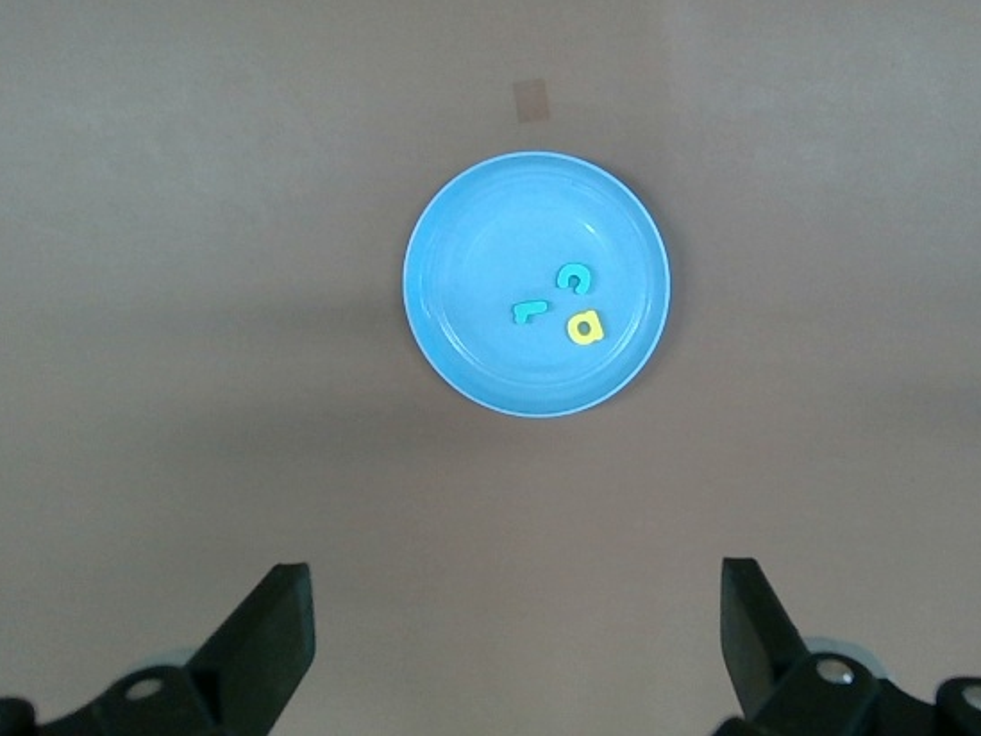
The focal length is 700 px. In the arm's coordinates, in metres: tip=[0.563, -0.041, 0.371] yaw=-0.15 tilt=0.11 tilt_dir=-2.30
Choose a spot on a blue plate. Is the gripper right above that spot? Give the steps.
Blue plate: pixel (536, 270)
Where the gripper would land: (581, 308)
Error right in the image ≈ -0.034 m
Error up in the image ≈ 0.029 m
Image right, in the arm's axes = (cos(yaw), sin(yaw)) = (cos(-0.15), sin(-0.15)) = (0.989, -0.149)
Image up, in the arm's axes = (-sin(yaw), cos(yaw)) = (0.149, 0.989)
Move = error right · image right + error up · image up = -0.034 · (0.989, -0.149) + 0.029 · (0.149, 0.989) = (-0.029, 0.034) m
Goal = tip + move = (0.563, -0.041) + (-0.029, 0.034) = (0.534, -0.007) m
Distance to move = √((-0.029)² + 0.034²) = 0.045 m
Lined up (within 0.02 m)? 0.045 ≥ 0.02, so no
